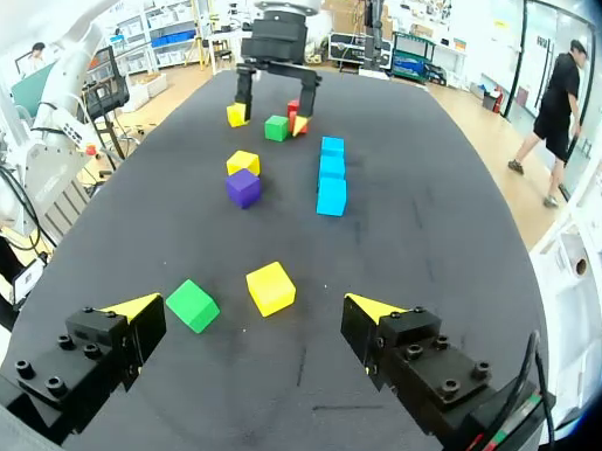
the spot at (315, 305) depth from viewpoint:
21.4cm.
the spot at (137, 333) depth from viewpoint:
6.9cm.
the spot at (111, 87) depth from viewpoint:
124.0cm.
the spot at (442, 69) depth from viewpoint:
326.1cm.
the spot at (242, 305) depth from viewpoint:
20.9cm.
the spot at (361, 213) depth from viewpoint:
28.8cm.
